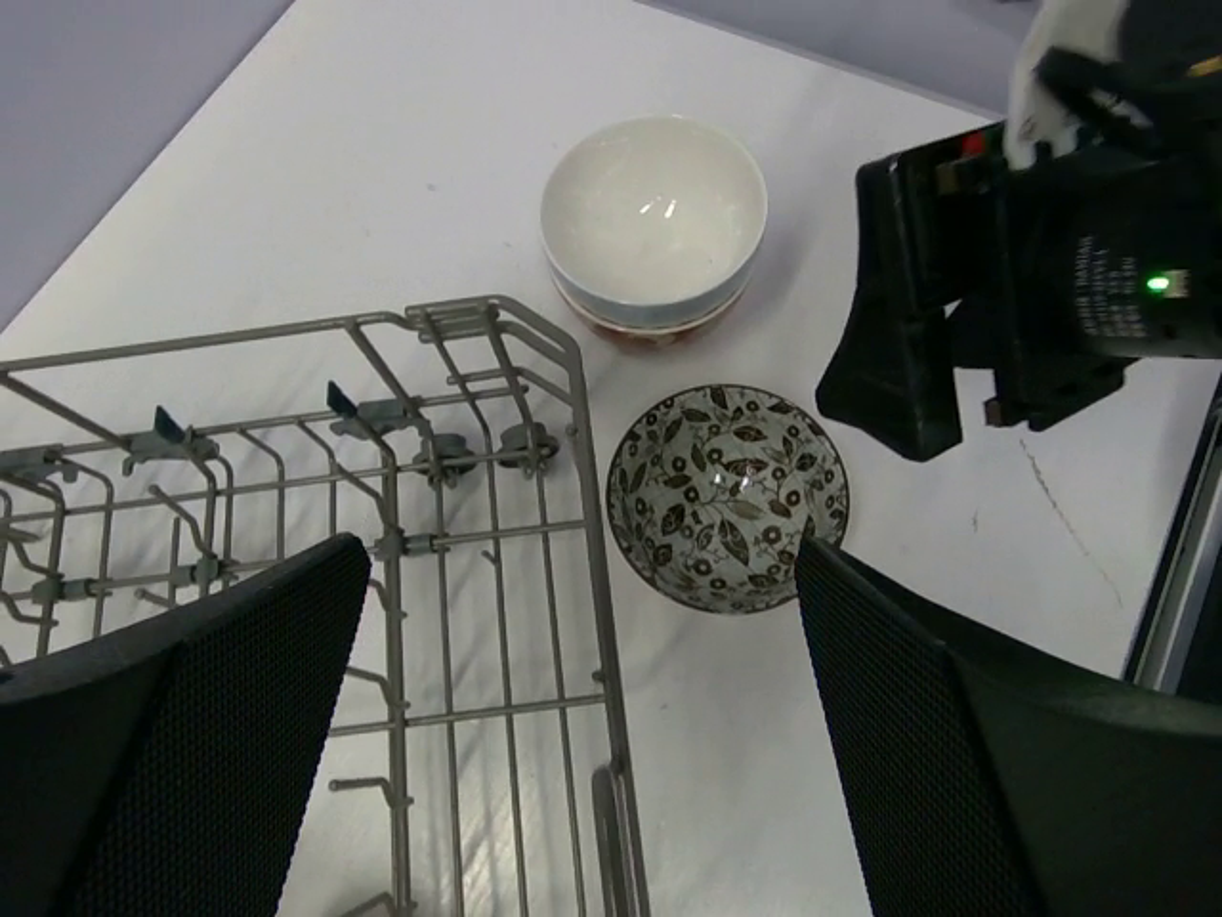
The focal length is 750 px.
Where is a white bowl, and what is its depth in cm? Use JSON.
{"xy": [655, 205], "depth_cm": 44.0}
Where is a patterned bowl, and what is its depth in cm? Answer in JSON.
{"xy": [728, 472], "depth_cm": 41.1}
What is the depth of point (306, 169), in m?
0.522
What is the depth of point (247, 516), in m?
0.422
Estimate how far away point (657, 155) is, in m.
0.413
